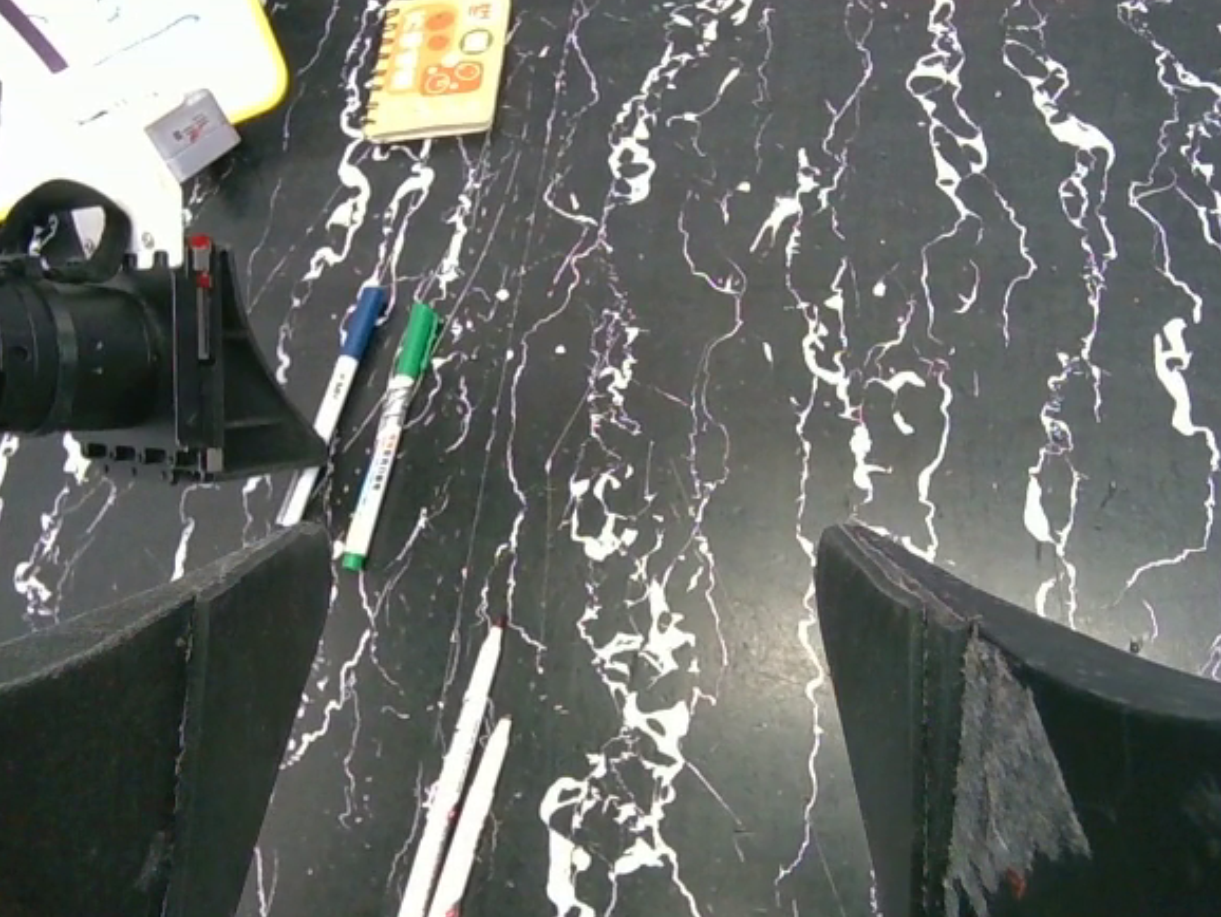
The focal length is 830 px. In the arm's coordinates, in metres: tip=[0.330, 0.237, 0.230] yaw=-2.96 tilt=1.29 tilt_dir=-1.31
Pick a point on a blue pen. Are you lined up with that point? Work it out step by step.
Blue pen: at (372, 301)
Going straight down, the gripper lands at: (732, 681)
Gap right in the image ≈ -0.177 m
Gap up in the image ≈ 0.203 m
Image right, in the arm's axes = (cos(yaw), sin(yaw)) = (cos(-2.96), sin(-2.96)) = (-0.984, -0.181)
Image up, in the arm's axes = (-sin(yaw), cos(yaw)) = (0.181, -0.984)
Move = gap right × image right + gap up × image up = -0.177 × (-0.984, -0.181) + 0.203 × (0.181, -0.984) = (0.211, -0.168) m
Target = tip + move = (0.330, 0.237) + (0.211, -0.168) = (0.541, 0.069) m
Distance to move = √(0.211² + (-0.168)²) = 0.270 m
Lined up (within 0.02 m)? 0.270 ≥ 0.02, so no
